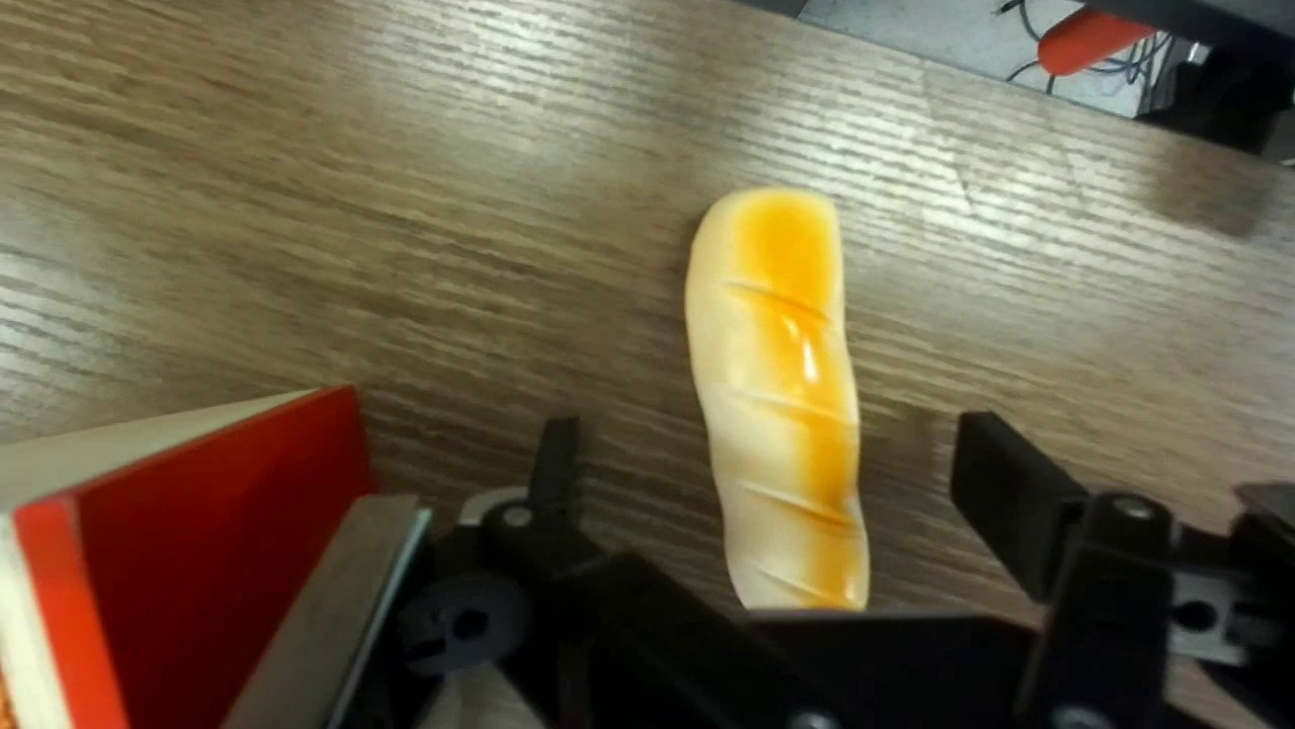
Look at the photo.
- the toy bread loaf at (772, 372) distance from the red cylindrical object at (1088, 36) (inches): 4.3
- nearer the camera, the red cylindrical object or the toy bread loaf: toy bread loaf
